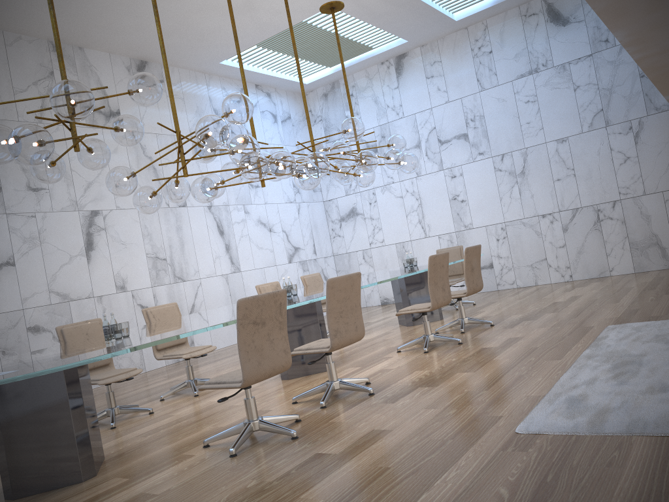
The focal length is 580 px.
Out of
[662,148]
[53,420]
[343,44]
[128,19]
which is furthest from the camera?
[343,44]

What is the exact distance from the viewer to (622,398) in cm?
338

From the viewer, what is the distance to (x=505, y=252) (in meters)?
10.9

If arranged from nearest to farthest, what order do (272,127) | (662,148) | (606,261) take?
(662,148) → (606,261) → (272,127)

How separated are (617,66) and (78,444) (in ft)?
31.5

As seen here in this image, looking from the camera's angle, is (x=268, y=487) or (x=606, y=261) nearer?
(x=268, y=487)

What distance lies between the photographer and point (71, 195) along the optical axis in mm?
8221

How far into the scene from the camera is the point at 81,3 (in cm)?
749

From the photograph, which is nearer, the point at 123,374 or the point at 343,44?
the point at 123,374

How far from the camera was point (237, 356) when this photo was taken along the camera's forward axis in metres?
8.59

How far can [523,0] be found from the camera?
1014 cm

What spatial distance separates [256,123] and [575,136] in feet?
19.8

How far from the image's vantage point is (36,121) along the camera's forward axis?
7.99m

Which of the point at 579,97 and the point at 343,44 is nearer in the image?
the point at 579,97

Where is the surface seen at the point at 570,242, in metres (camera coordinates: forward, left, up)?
(10.22, -4.17, 0.16)

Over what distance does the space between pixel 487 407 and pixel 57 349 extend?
3348mm

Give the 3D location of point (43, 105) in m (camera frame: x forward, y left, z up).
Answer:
(8.10, 4.07, 2.03)

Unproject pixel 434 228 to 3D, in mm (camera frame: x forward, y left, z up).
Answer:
(11687, -2010, 455)

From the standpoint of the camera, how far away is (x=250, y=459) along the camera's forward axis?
3623 millimetres

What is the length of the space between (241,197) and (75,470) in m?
7.64

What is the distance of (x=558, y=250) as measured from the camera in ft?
34.0

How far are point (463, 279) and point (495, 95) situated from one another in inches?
144

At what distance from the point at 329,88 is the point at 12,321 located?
8.12m
